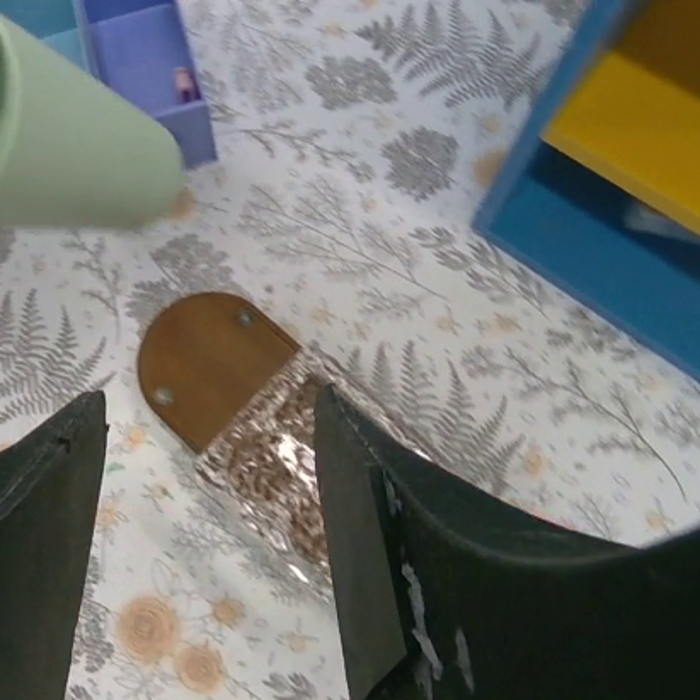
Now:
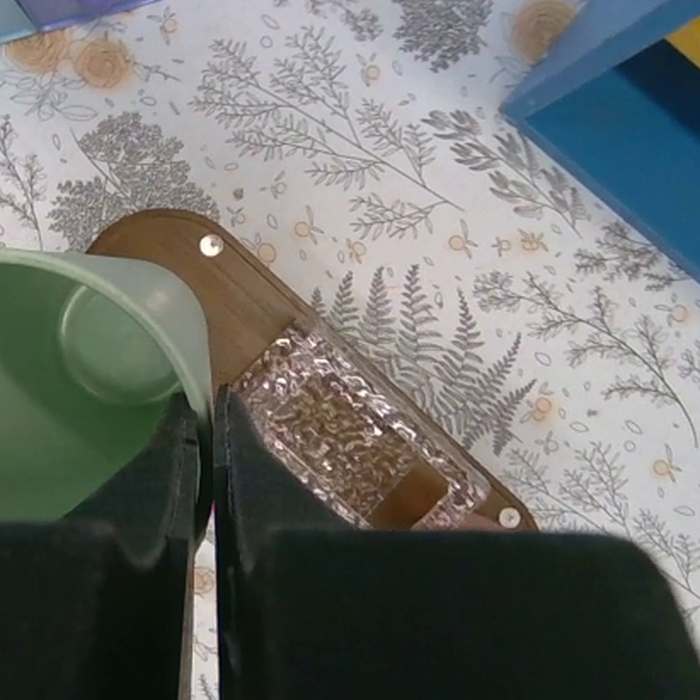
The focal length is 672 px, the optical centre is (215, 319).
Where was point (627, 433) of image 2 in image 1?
[616, 486]
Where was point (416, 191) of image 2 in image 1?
[408, 285]
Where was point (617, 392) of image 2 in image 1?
[600, 448]
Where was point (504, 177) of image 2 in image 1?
[479, 274]
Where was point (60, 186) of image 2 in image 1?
[135, 285]
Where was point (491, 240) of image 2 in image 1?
[472, 322]
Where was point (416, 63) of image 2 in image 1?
[403, 196]
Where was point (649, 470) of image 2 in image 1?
[643, 521]
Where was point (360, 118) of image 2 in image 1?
[361, 234]
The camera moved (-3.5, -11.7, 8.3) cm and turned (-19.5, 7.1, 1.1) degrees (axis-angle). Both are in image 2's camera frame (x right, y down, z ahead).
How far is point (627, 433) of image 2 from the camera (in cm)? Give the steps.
In image 1: (616, 486)
Lens distortion: small
With the camera's turn undone = (616, 486) rotated by (19.5, -7.1, -1.1) degrees = (503, 244)
Parallax in y = 244 − 433 = -189 px
Pixels from centre = 244 − 319 = -75 px
Depth = (focal length × move down − pixels from centre × move ahead) / parallax = (672 × (-11.7) − (-75) × 8.3) / (-189) = (-7862.4 − (-622.5)) / (-189) = -7239.9 / (-189) = 38.3 cm
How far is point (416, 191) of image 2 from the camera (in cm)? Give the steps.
In image 1: (408, 285)
Lens distortion: small
With the camera's turn undone = (408, 285) rotated by (19.5, -7.1, -1.1) degrees = (328, 43)
Parallax in y = 43 − 191 = -148 px
Pixels from centre = 43 − 319 = -276 px
Depth = (focal length × move down − pixels from centre × move ahead) / parallax = (672 × (-11.7) − (-276) × 8.3) / (-148) = (-7862.4 − (-2290.8)) / (-148) = -5571.6 / (-148) = 37.6 cm
